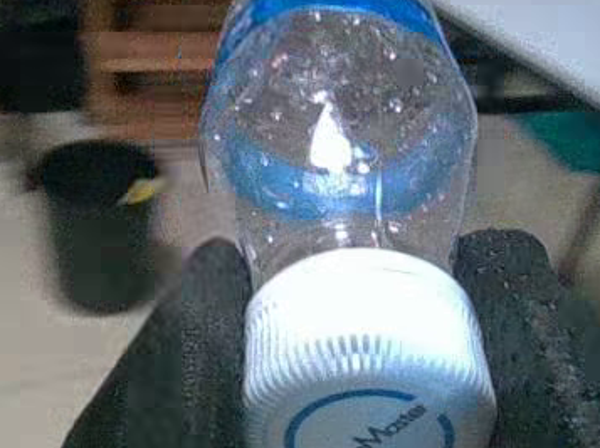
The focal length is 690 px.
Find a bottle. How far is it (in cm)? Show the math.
Position in the image: (340, 119)
Edges: (236, 210), (468, 196)
Size in the image = √((468 − 236)² + (210 − 196)²) = 232 px
Real size ≈ 3.1 cm
Depth = focal length × real size / size in the image = 690 × 3.1 / 232 = 9.2 cm
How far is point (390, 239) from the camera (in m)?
0.079
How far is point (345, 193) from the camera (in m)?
0.084
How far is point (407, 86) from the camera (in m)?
0.097
